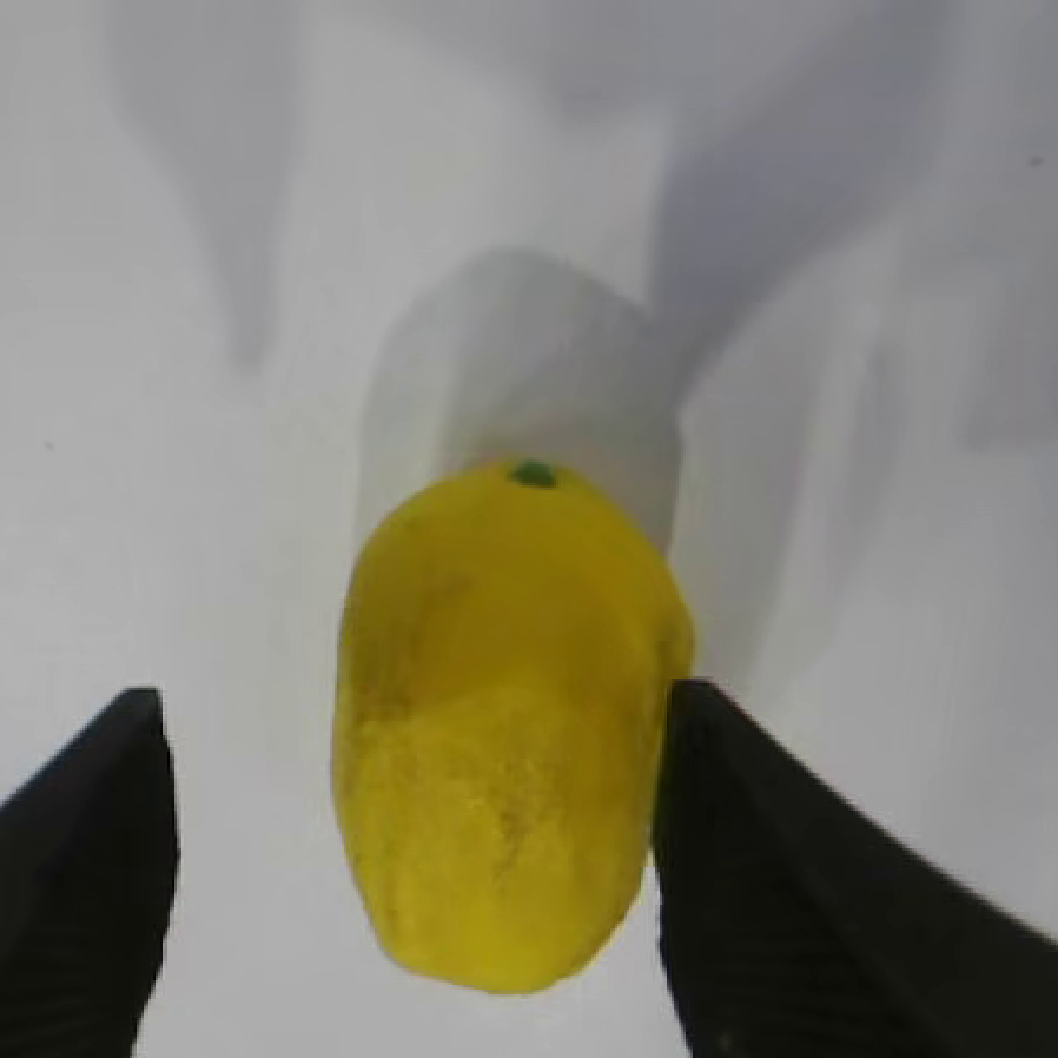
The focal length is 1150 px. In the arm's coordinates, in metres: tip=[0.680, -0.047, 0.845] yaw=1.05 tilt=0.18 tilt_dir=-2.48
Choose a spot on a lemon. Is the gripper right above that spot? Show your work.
Lemon: at (514, 637)
Spot straight below the gripper: (418, 723)
Offset right in the image ≈ 0.011 m
Offset up in the image ≈ 0.010 m
Image right, in the arm's axes = (cos(yaw), sin(yaw)) = (cos(1.05), sin(1.05)) = (0.498, 0.867)
Image up, in the arm's axes = (-sin(yaw), cos(yaw)) = (-0.867, 0.498)
Move = offset right × image right + offset up × image up = 0.011 × (0.498, 0.867) + 0.010 × (-0.867, 0.498) = (-0.003, 0.015) m
Goal = tip + move = (0.680, -0.047) + (-0.003, 0.015) = (0.677, -0.032) m
Length of the move = √((-0.003)² + 0.015²) = 0.015 m
Lined up (within 0.02 m)? 0.015 < 0.02, so yes
